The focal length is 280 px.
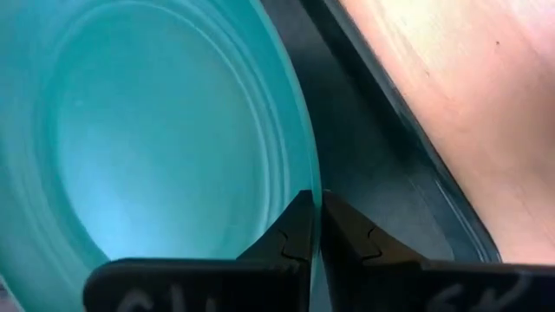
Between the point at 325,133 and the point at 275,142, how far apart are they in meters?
0.065

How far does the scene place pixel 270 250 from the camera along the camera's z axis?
0.063m

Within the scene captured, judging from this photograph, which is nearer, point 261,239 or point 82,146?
point 261,239

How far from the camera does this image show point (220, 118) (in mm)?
162

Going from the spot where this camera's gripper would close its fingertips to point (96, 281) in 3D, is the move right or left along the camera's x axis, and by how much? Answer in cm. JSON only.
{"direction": "left", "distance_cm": 3.4}

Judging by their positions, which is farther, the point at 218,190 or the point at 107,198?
the point at 107,198

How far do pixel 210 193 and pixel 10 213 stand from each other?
14.9 centimetres

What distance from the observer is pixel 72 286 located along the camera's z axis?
19.2cm

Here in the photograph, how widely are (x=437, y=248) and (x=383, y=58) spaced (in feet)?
0.434

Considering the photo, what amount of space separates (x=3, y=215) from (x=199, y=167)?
0.147 m

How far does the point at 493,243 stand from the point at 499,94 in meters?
0.088

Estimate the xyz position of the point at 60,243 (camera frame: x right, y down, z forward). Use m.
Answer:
(-0.159, 0.062, 0.201)

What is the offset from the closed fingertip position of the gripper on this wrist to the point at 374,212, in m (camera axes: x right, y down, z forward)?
(0.056, 0.019, 0.086)

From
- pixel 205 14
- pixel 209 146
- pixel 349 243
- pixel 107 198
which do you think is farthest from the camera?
pixel 107 198

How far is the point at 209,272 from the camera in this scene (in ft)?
0.115

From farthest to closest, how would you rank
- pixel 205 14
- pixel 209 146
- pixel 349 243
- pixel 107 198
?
pixel 107 198, pixel 209 146, pixel 205 14, pixel 349 243

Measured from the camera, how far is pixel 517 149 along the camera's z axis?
166mm

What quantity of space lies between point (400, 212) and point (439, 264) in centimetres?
16.7

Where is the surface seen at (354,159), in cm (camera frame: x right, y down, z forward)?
(5.2, 0.0, 19.6)

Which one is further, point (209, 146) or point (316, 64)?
point (316, 64)

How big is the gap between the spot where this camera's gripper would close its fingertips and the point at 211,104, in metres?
0.089

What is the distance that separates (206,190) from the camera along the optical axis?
170 mm

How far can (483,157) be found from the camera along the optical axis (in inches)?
6.82

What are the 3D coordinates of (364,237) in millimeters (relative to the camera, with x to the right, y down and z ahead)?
(21, 20, 69)

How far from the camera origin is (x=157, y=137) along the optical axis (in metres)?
0.182

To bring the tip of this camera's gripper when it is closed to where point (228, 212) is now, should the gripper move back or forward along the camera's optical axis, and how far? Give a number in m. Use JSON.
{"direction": "forward", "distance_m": 0.054}

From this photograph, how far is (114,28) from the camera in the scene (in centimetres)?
17.3
